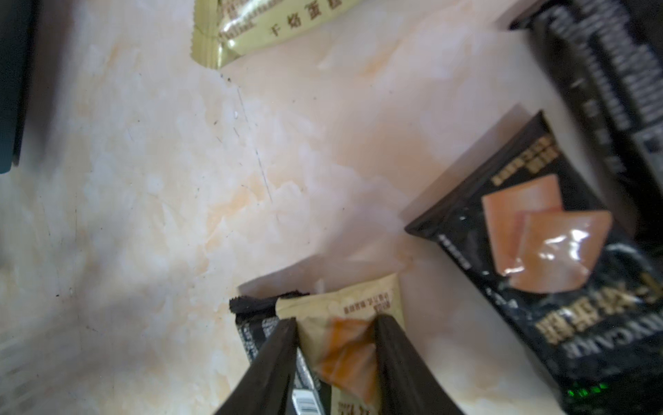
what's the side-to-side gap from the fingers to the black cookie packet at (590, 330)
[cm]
right: 7.3
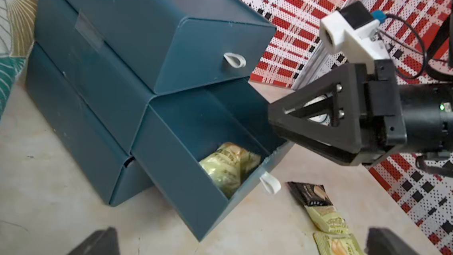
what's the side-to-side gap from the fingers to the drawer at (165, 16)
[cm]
left: 5.9
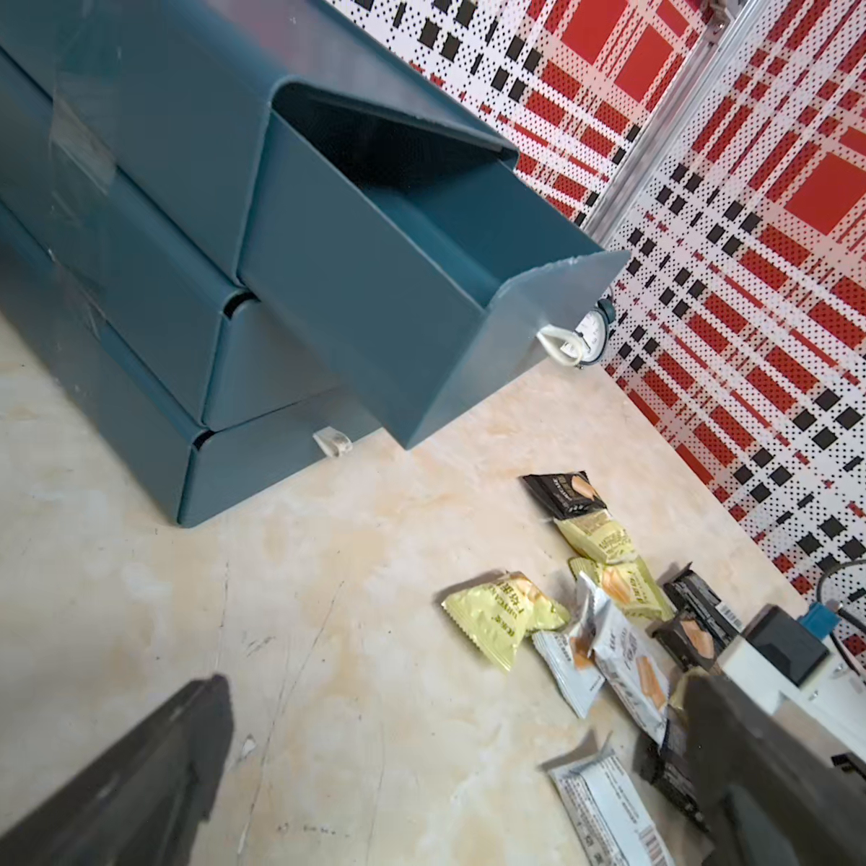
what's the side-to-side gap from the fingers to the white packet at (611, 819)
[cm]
right: 8.8
